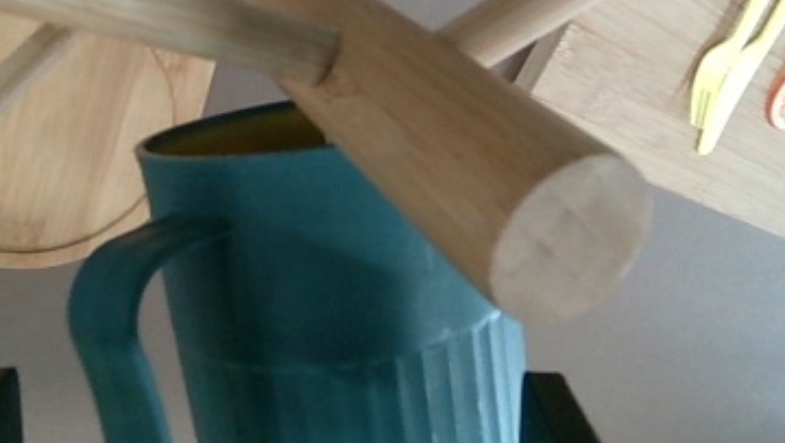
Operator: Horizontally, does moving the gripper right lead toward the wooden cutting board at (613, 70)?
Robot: Yep.
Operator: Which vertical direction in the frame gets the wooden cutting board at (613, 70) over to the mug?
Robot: down
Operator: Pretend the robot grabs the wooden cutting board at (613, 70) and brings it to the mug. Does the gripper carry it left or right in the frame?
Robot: left
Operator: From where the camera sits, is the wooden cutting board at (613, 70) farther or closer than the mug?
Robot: farther
